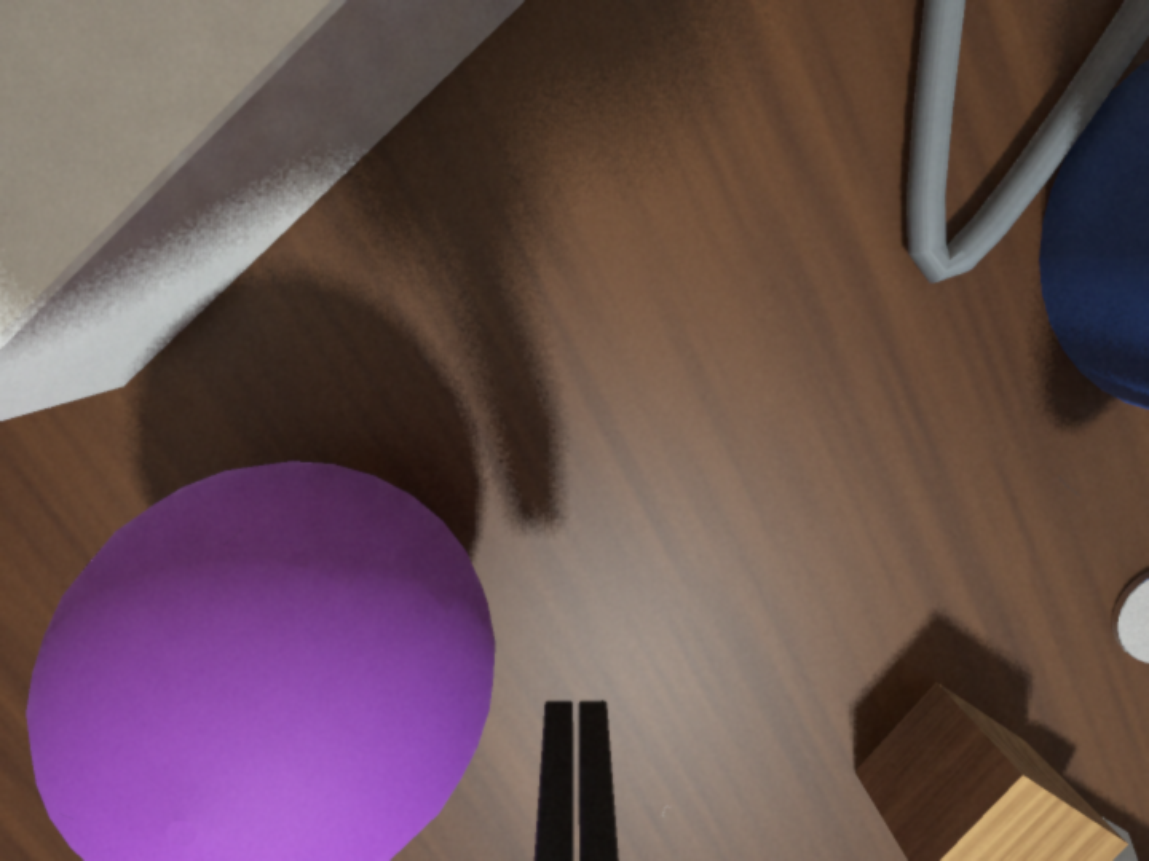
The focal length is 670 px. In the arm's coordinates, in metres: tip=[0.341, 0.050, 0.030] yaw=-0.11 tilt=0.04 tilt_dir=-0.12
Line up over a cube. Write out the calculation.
Cube: at (977, 791)
Where the gripper would land: (567, 609)
Gap right in the image ≈ 0.078 m
Gap up in the image ≈ -0.028 m
Image right, in the arm's axes = (cos(yaw), sin(yaw)) = (cos(-0.11), sin(-0.11)) = (0.994, -0.110)
Image up, in the arm's axes = (-sin(yaw), cos(yaw)) = (0.110, 0.994)
Move = gap right × image right + gap up × image up = 0.078 × (0.994, -0.110) + (-0.028) × (0.110, 0.994) = (0.074, -0.036) m
New position = tip + move = (0.341, 0.050) + (0.074, -0.036) = (0.415, 0.014) m
Length of the move = √(0.074² + (-0.036)²) = 0.082 m
Lined up to begin with (within 0.02 m)? 0.082 ≥ 0.02, so no
